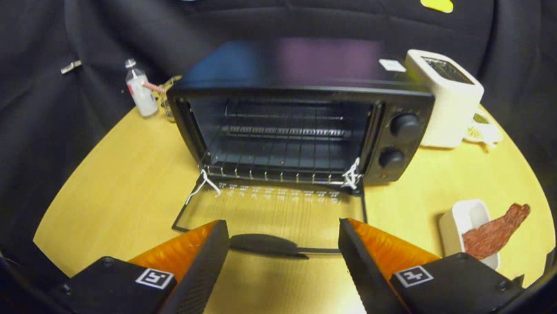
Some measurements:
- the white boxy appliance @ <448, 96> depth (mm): 301
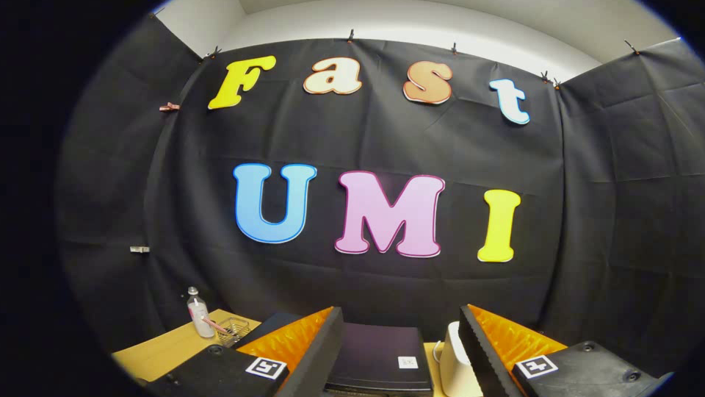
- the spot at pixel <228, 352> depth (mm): 70
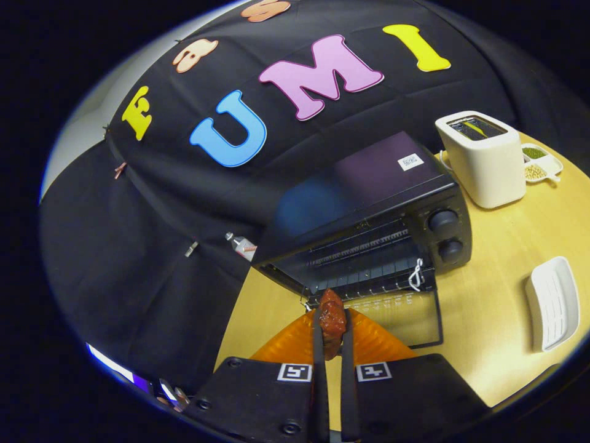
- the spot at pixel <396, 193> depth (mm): 209
